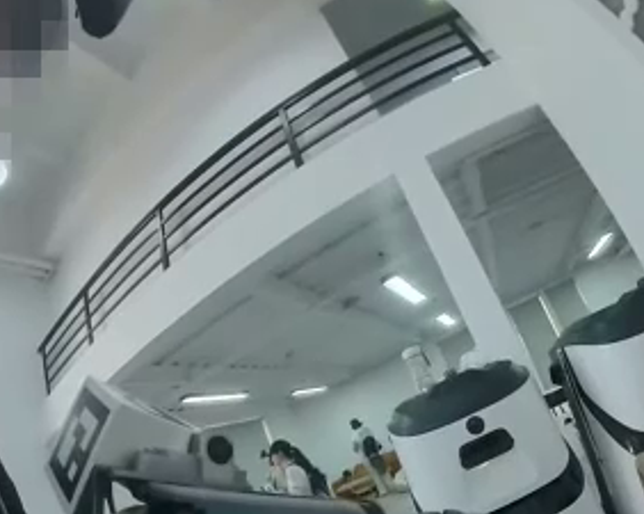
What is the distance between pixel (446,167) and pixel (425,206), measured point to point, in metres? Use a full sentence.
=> The segment joining pixel (446,167) and pixel (425,206) has a length of 0.49 m.
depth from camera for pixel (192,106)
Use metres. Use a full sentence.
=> Pixel (192,106) is at a depth of 4.01 m.
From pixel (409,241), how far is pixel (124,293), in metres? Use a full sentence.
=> The distance from pixel (409,241) to pixel (124,293) is 3.02 m.
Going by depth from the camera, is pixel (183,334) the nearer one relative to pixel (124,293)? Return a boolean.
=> True
